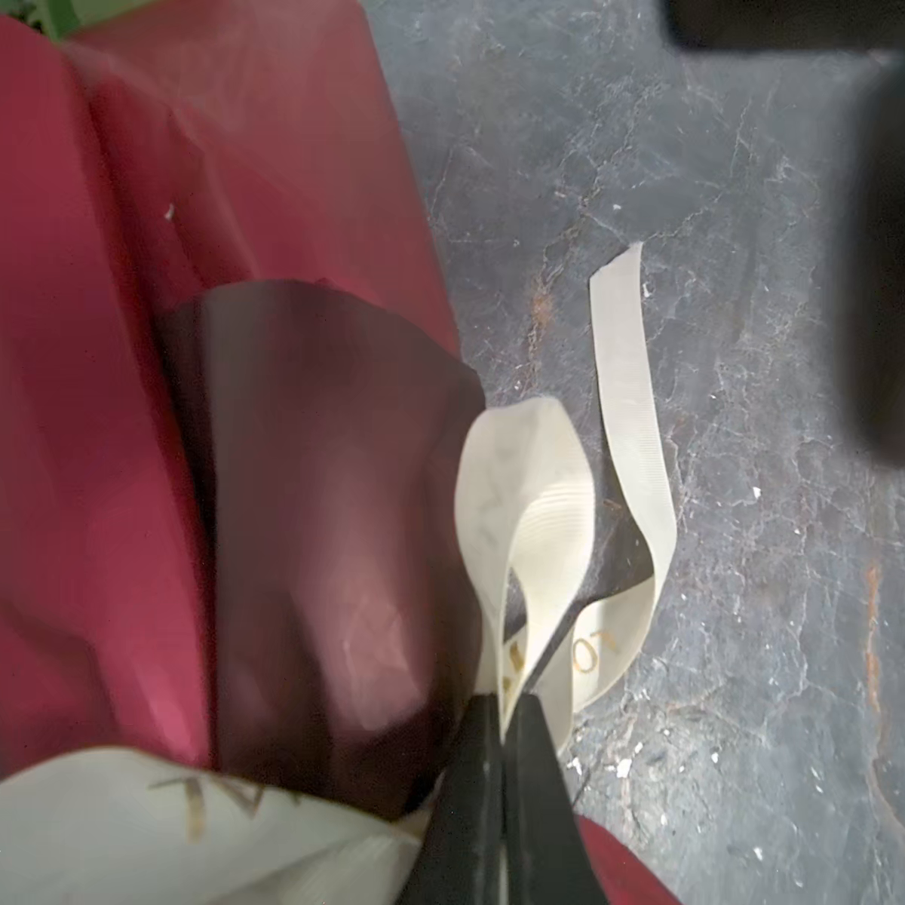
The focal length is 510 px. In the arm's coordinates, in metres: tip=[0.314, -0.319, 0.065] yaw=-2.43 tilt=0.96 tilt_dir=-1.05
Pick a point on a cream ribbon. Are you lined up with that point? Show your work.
Cream ribbon: at (180, 846)
Going straight down, the gripper lands at: (447, 723)
Gap right in the picture: about -0.049 m
Gap up in the picture: about -0.013 m
Picture right, in the arm's axes = (cos(yaw), sin(yaw)) = (cos(-2.43), sin(-2.43)) = (-0.757, -0.653)
Picture up, in the arm's axes = (-sin(yaw), cos(yaw)) = (0.653, -0.757)
Move = gap right * picture right + gap up * picture up = -0.049 * (-0.757, -0.653) + (-0.013) * (0.653, -0.757) = (0.029, 0.042) m
Target = tip + move = (0.314, -0.319) + (0.029, 0.042) = (0.343, -0.277) m
Distance to move = sqrt(0.029^2 + 0.042^2) = 0.051 m
Lined up (within 0.02 m)? 0.051 >= 0.02, so no
